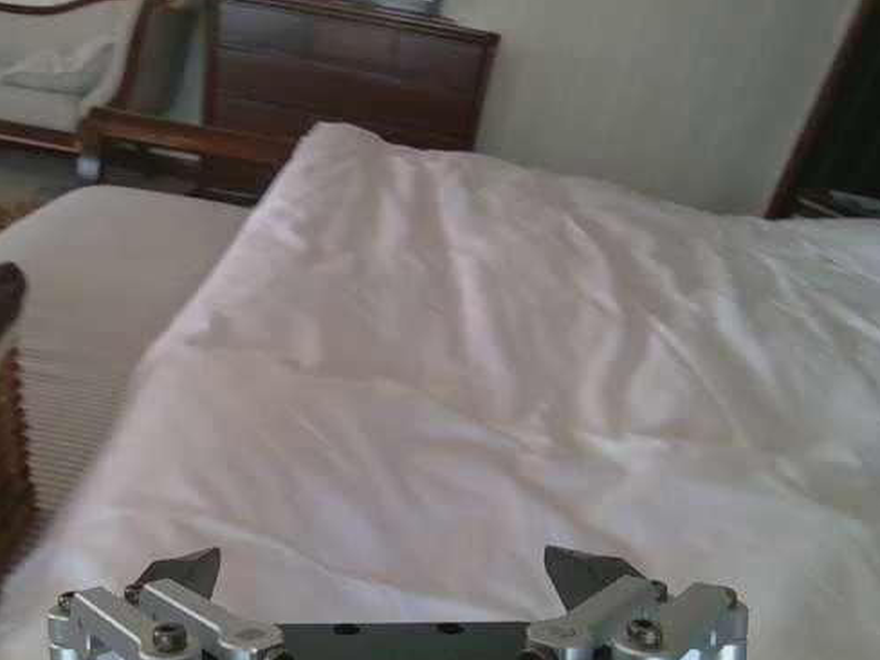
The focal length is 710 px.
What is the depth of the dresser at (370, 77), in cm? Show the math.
True size ≈ 112.4 cm
Edge pixels: (208, 53), (484, 94)
Size in the image = sqrt((484 - 208)^2 + (94 - 53)^2) = 279 px
Distance from the camera = focal length * true size / size in the image = 710 * 112.4 / 279 = 286.0 cm
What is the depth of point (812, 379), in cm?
71.0
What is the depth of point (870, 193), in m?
3.222
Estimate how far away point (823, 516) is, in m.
0.454
